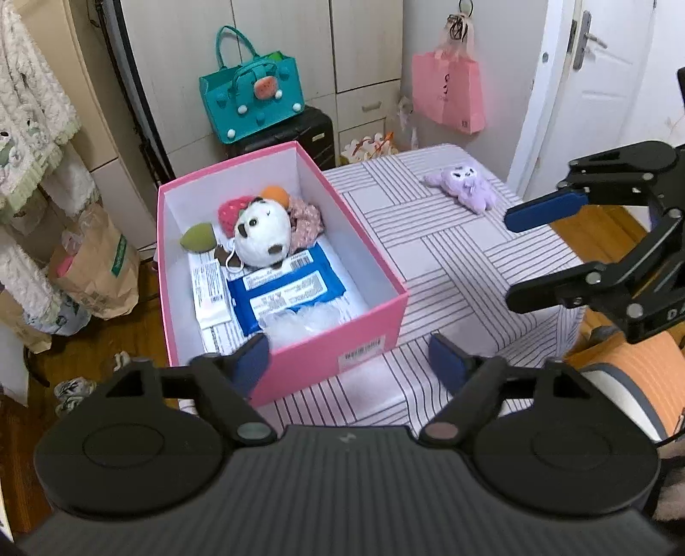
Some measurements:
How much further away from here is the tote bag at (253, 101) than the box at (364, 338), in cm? 55.5 cm.
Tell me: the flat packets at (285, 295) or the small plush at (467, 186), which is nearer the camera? The flat packets.
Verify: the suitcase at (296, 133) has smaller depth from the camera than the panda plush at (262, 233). No.
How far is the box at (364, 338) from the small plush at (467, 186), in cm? 32.7 cm.
